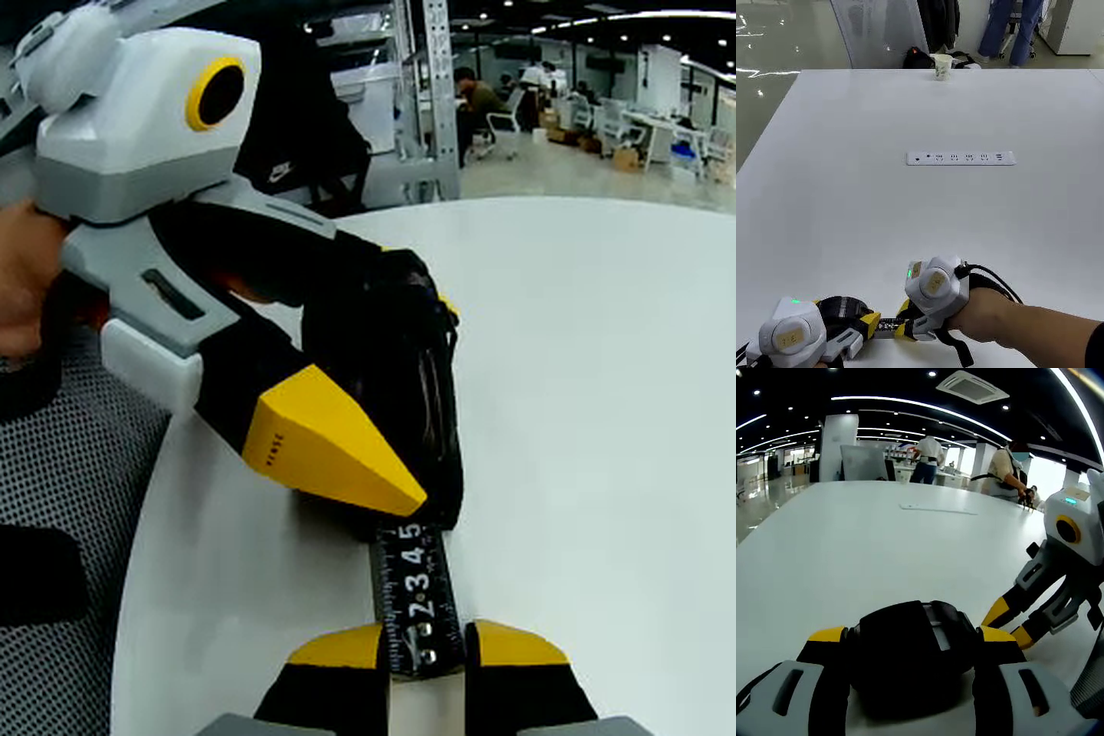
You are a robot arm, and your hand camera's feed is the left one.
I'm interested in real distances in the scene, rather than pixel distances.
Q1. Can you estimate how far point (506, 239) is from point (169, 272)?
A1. 29 cm.

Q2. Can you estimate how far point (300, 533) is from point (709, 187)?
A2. 484 cm.

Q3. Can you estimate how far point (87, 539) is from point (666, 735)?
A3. 27 cm.

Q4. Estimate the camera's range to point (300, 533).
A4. 16 cm.

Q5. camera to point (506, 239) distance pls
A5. 33 cm.

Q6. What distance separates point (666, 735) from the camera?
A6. 6 cm.

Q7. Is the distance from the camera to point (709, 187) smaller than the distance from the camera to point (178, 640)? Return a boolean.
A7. False

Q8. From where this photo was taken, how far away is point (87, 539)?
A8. 17 cm.

